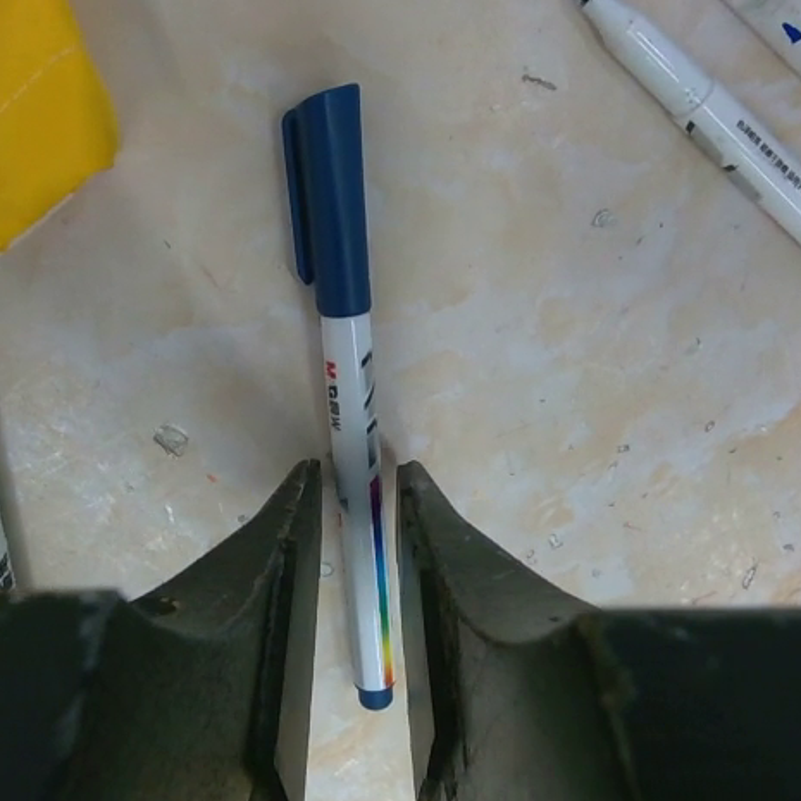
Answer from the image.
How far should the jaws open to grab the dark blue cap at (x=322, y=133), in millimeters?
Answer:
Roughly 14 millimeters.
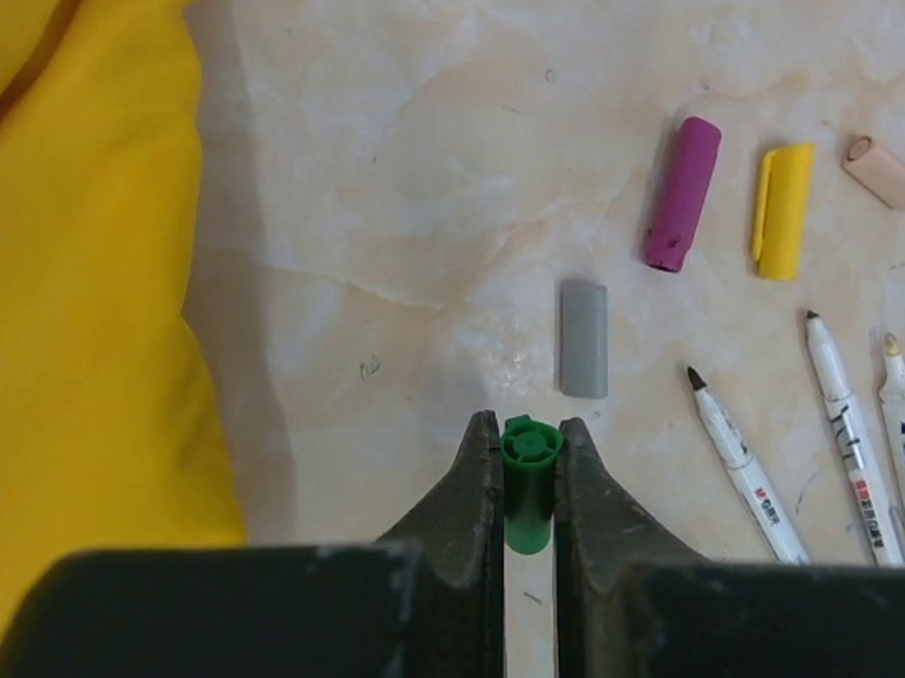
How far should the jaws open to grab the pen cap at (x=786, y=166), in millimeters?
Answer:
Roughly 14 millimeters.
